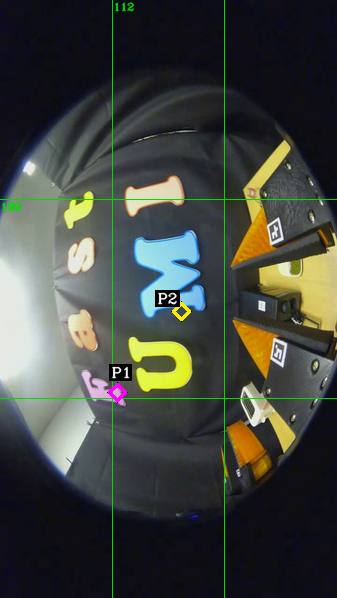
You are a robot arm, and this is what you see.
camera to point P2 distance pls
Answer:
60.9 cm
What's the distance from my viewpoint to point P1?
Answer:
67.7 cm
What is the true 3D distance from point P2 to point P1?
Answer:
63.1 cm
